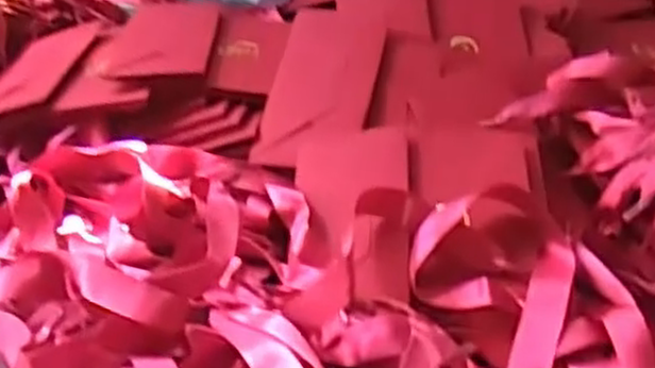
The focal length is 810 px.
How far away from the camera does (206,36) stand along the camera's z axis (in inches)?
25.02

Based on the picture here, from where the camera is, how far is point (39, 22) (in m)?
0.77

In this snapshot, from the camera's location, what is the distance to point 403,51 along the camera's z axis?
0.58 metres

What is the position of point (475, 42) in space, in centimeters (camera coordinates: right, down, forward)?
(11.4, -10.9, 62.1)

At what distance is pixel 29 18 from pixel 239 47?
0.26 metres

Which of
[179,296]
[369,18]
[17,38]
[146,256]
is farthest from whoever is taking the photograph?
[17,38]

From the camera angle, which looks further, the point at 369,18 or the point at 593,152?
the point at 369,18

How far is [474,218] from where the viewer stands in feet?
1.54

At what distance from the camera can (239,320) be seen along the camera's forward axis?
402mm

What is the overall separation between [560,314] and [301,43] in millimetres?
278

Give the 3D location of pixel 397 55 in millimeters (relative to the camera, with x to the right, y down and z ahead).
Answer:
(50, -91, 575)

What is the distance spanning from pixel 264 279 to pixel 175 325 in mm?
66

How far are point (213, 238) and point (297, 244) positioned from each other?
0.05m

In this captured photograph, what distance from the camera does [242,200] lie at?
495 millimetres

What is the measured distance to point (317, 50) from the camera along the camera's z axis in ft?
1.90

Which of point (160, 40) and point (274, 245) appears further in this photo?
point (160, 40)

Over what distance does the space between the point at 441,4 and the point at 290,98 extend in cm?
16.3

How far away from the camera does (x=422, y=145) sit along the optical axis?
1.674ft

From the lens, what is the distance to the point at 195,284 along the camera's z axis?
0.43 metres

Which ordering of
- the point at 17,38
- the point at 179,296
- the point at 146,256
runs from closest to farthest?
the point at 179,296, the point at 146,256, the point at 17,38

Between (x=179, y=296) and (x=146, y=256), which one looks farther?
(x=146, y=256)

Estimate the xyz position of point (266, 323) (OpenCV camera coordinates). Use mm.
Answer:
(-31, 70, 405)

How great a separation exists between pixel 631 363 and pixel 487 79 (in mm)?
246
